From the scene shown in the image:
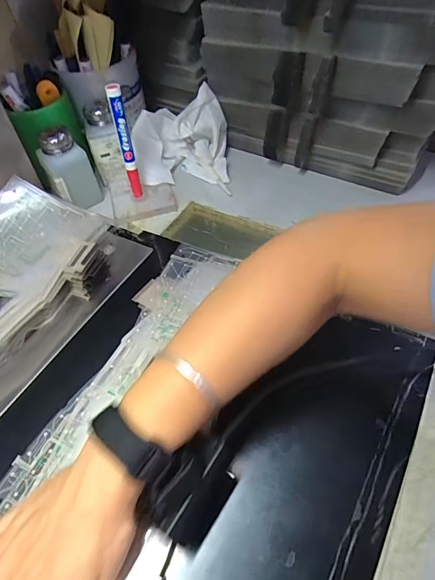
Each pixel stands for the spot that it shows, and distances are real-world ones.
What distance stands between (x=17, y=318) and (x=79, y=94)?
0.318 meters

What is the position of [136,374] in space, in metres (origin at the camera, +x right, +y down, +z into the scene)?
(-0.075, 0.078, 0.349)

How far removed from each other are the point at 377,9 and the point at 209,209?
274 mm

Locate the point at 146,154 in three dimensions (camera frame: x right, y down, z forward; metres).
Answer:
(-0.101, -0.194, 0.544)

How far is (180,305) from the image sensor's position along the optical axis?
0.394 meters

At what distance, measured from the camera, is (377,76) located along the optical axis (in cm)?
40.1

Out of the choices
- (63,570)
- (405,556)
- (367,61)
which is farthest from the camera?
(367,61)

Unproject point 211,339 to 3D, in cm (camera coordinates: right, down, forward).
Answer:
(-0.4, 3.5, 26.5)

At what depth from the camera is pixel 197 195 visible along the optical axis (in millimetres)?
544

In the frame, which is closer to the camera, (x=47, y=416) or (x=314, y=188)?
(x=47, y=416)

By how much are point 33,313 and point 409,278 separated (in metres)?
0.339

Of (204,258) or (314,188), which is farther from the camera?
(314,188)

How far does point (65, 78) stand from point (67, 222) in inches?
8.11

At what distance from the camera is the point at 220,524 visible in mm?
277

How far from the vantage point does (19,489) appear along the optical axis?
29.6cm

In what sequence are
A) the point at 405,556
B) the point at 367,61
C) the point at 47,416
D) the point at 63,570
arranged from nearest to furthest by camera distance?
the point at 63,570 → the point at 405,556 → the point at 367,61 → the point at 47,416

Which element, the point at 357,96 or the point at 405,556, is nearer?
the point at 405,556

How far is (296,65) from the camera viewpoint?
0.410m

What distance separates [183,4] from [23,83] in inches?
9.18

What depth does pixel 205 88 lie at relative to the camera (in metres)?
0.524

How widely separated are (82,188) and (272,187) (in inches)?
10.36

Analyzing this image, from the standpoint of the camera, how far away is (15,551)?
24.4 centimetres

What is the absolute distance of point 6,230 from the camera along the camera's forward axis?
0.444 meters
